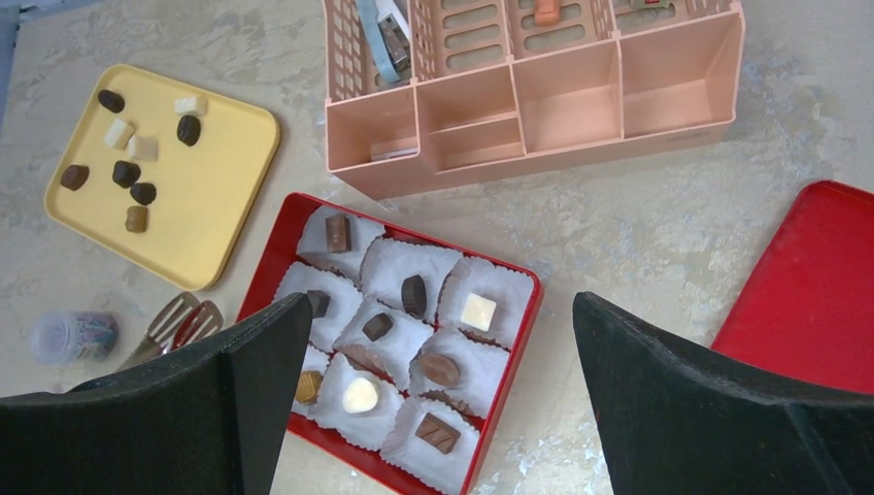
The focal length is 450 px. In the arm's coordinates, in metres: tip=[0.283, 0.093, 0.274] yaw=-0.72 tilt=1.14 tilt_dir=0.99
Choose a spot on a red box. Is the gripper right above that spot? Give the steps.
Red box: at (299, 205)
Going straight down, the gripper lands at: (520, 332)
Offset right in the picture ≈ -0.208 m
Offset up in the picture ≈ 0.123 m
Picture right, in the arm's axes = (cos(yaw), sin(yaw)) = (cos(-0.72), sin(-0.72)) = (0.752, -0.659)
Picture up, in the arm's axes = (-sin(yaw), cos(yaw)) = (0.659, 0.752)
Move = offset right × picture right + offset up × picture up = -0.208 × (0.752, -0.659) + 0.123 × (0.659, 0.752) = (-0.075, 0.230) m
Goal = tip + move = (0.283, 0.093) + (-0.075, 0.230) = (0.208, 0.323) m
Distance to move = √((-0.075)² + 0.230²) = 0.242 m
Lined up (within 0.02 m)? 0.242 ≥ 0.02, so no
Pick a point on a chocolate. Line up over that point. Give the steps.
Chocolate: at (435, 432)
Going straight down, the gripper lands at: (520, 332)
Offset right in the picture ≈ -0.081 m
Offset up in the picture ≈ -0.083 m
Picture right, in the arm's axes = (cos(yaw), sin(yaw)) = (cos(-0.72), sin(-0.72)) = (0.752, -0.659)
Picture up, in the arm's axes = (-sin(yaw), cos(yaw)) = (0.659, 0.752)
Move = offset right × picture right + offset up × picture up = -0.081 × (0.752, -0.659) + (-0.083) × (0.659, 0.752) = (-0.116, -0.009) m
Goal = tip + move = (0.283, 0.093) + (-0.116, -0.009) = (0.167, 0.084) m
Distance to move = √((-0.116)² + (-0.009)²) = 0.116 m
Lined up already (within 0.02 m)? 0.116 ≥ 0.02, so no
